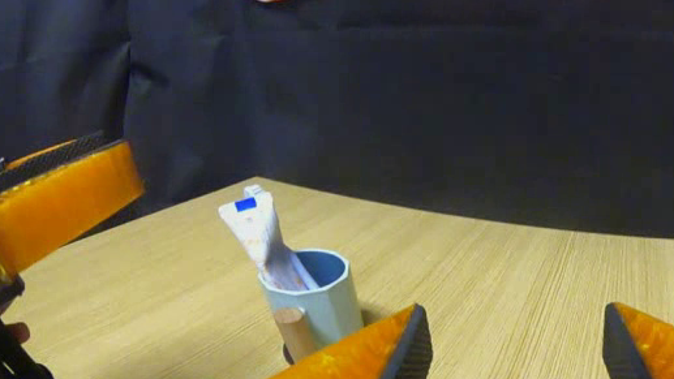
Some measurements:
Please determine how far apart the spot at pixel 369,360 and the spot at pixel 489,34 are.
a. 21.3 cm
b. 42.0 cm
b
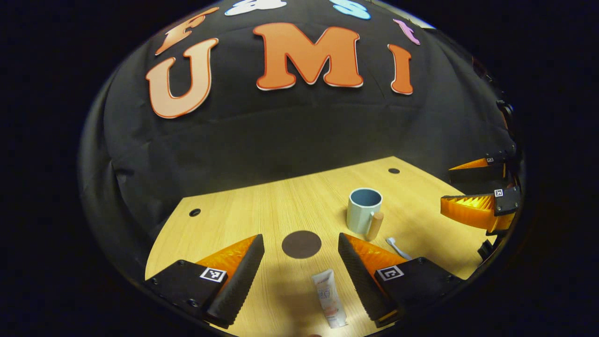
Please determine how far apart the spot at pixel 285,132 and the spot at pixel 385,265 are.
a. 44.4 cm
b. 84.6 cm
a
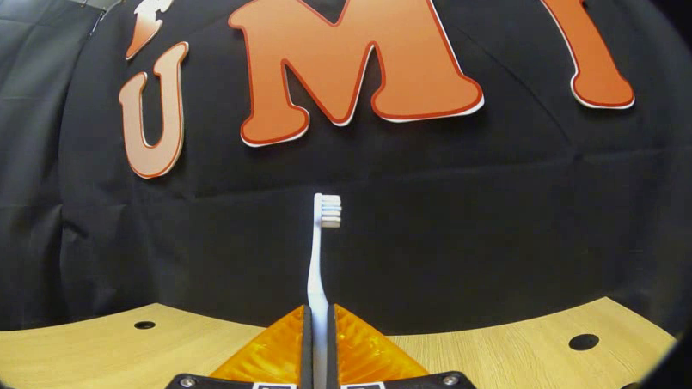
Please determine how far apart the spot at pixel 233,15 and the spot at pixel 450,369 are.
a. 210.9 cm
b. 76.7 cm
c. 127.2 cm
d. 46.3 cm
b
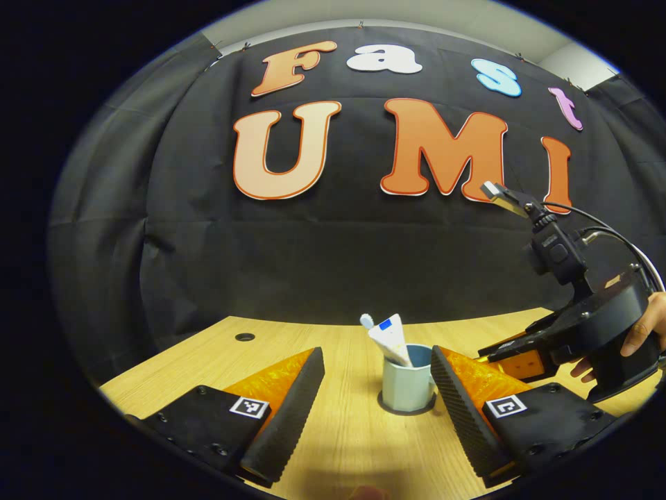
Please determine how far apart the spot at pixel 374,258 and the spot at pixel 305,153 are.
a. 67.9 cm
b. 38.4 cm
b
